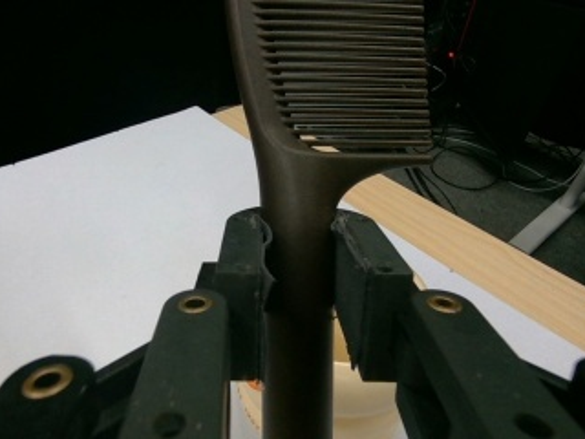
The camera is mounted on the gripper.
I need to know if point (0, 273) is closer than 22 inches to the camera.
Yes.
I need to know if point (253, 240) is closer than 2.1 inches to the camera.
No.
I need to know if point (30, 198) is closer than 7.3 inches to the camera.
No.
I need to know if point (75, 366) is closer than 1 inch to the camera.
No.
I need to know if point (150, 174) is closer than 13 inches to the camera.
No.
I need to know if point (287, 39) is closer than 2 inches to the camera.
No.
